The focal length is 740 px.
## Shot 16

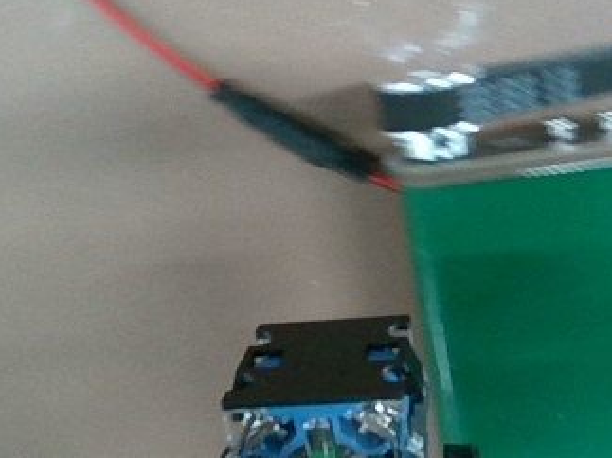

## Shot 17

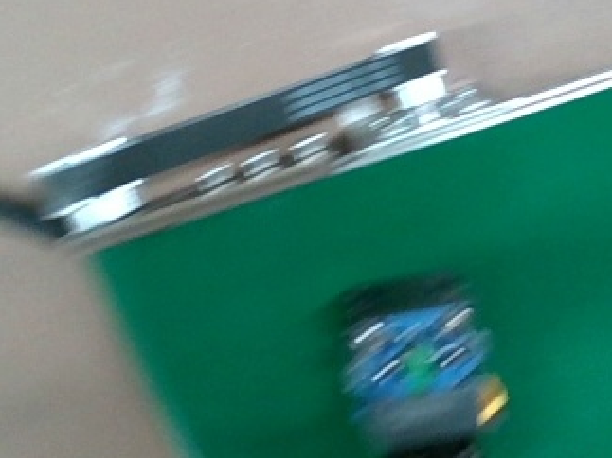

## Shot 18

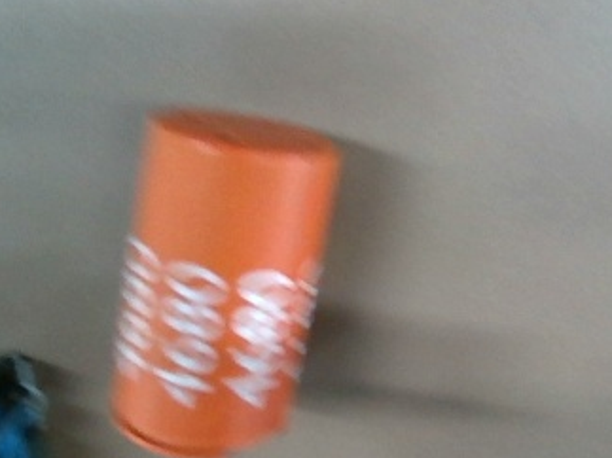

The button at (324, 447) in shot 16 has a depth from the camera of 13 cm.
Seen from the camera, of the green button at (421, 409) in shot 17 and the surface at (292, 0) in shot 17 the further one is the surface at (292, 0) in shot 17.
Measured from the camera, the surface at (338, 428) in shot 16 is 13 cm away.
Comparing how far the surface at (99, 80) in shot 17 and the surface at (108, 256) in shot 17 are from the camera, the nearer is the surface at (108, 256) in shot 17.
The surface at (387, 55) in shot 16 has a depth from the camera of 24 cm.
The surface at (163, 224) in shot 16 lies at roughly 28 cm from the camera.
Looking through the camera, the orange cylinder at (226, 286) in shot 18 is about 17 cm away.
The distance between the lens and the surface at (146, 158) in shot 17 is 22 cm.
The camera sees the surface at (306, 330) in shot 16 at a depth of 16 cm.
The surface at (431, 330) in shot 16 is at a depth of 21 cm.
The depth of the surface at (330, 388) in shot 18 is 22 cm.
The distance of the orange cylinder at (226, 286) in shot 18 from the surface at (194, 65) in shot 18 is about 7 cm.
